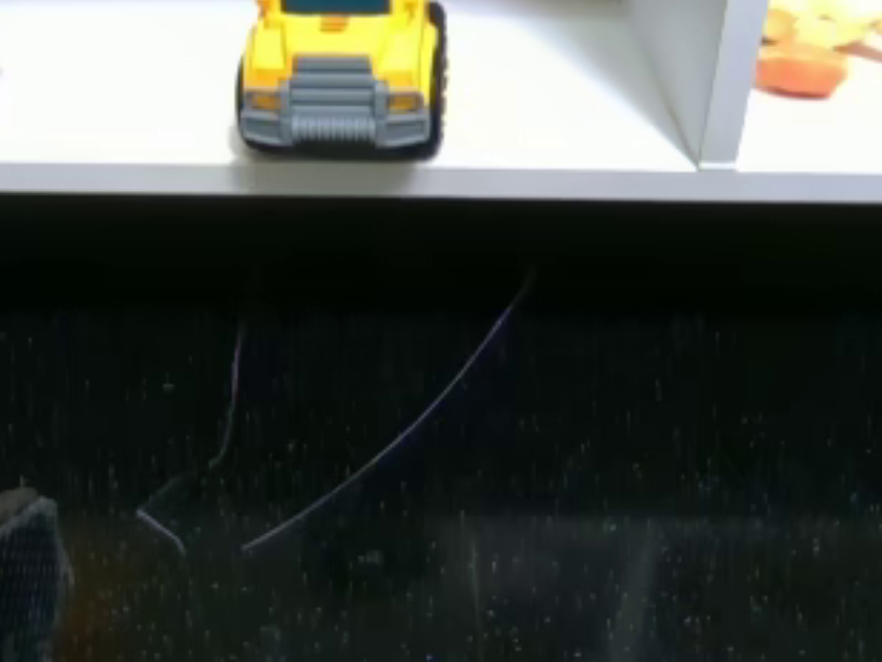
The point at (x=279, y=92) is 3.0 centimetres above the shelf.
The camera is 14.4 centimetres above the shelf.
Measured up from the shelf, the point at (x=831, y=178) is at 0.0 centimetres.
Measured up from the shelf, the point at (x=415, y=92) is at 3.0 centimetres.
